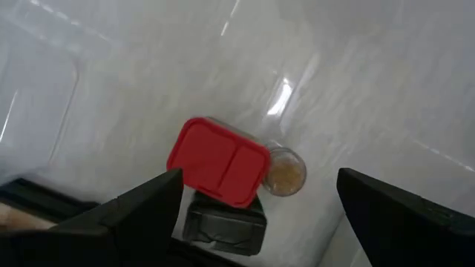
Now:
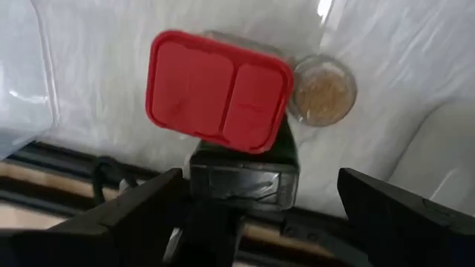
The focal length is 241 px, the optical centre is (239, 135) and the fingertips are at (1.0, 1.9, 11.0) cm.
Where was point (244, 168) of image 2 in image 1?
[228, 218]
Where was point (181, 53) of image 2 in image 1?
[206, 132]
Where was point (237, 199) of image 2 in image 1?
[218, 243]
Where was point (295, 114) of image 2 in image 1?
[266, 184]
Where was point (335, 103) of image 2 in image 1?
[292, 181]
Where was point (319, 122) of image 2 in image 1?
[280, 192]
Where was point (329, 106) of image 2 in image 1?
[288, 182]
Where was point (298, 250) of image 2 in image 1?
out of view
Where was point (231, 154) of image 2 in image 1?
[220, 206]
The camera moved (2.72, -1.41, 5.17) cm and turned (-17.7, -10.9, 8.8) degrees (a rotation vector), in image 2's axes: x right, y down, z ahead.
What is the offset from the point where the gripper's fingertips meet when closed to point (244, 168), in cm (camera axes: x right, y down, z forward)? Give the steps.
Match in image 1: (228, 218)
Lens distortion: small
Corrected for the turn = (228, 218) rotated by (17.7, 10.9, -8.8) degrees = (280, 138)
Disparity in x = 280 − 244 = 36 px
Pixels from centre = 280 − 239 = 41 px
Depth = (focal length × move right − pixels from centre × move ahead) ÷ disparity = (241 × 2.72 − 41 × 5.17) ÷ 36 = (655.52 − 211.97) ÷ 36 = 443.55 ÷ 36 = 12.3 cm
Right of the camera = (x − centre x) × depth ÷ focal length = (244 − 239) × 12.3 ÷ 241 = 0.3 cm
Down from the camera = (y − centre y) × depth ÷ focal length = (168 − 135) × 12.3 ÷ 241 = 1.7 cm
From the fingertips = (right, down, depth) − fingertips = (0.3, 1.7, 12.3) − (1.0, 1.9, 11.0) = (-0.7, -0.2, 1.3) cm
Between the fingers? maybe
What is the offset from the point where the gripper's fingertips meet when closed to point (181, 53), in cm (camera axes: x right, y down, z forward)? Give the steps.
Match in image 1: (206, 132)
Lens distortion: small
Corrected for the turn = (206, 132) rotated by (17.7, 10.9, -8.8) degrees = (246, 57)
Disparity in x = 246 − 181 = 65 px
Pixels from centre = 246 − 239 = 7 px
Depth = (focal length × move right − pixels from centre × move ahead) ÷ disparity = (241 × 2.72 − 7 × 5.17) ÷ 65 = (655.52 − 36.19) ÷ 65 = 619.33 ÷ 65 = 9.5 cm
Right of the camera = (x − centre x) × depth ÷ focal length = (181 − 239) × 9.5 ÷ 241 = -2.3 cm
Down from the camera = (y − centre y) × depth ÷ focal length = (53 − 135) × 9.5 ÷ 241 = -3.2 cm
From the fingertips = (right, down, depth) − fingertips = (-2.3, -3.2, 9.5) − (1.0, 1.9, 11.0) = (-3.3, -5.1, -1.5) cm
Between the fingers? no
